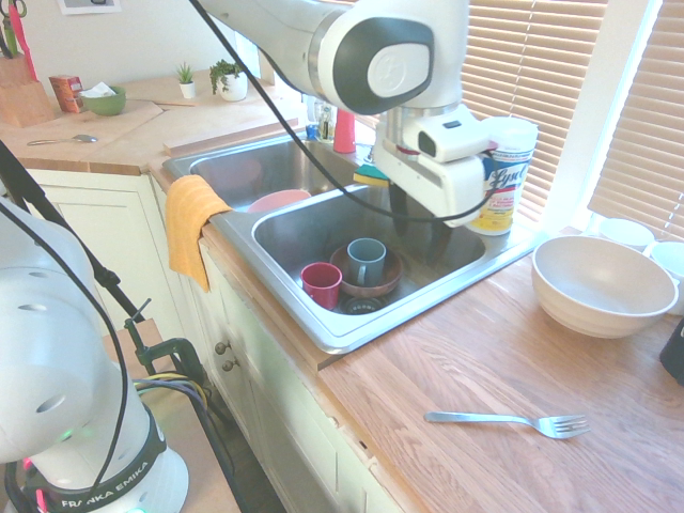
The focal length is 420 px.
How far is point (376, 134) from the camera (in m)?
0.59
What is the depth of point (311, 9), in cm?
42.9
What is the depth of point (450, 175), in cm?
44.7
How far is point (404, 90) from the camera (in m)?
0.40
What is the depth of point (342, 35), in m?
0.37
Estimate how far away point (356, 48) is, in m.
0.36
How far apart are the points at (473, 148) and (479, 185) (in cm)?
4.3
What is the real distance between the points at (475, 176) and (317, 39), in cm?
21.4
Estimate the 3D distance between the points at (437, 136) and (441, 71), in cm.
6.5
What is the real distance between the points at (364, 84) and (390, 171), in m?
0.21
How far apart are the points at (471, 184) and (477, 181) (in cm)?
0.7
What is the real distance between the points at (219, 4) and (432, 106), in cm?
23.0
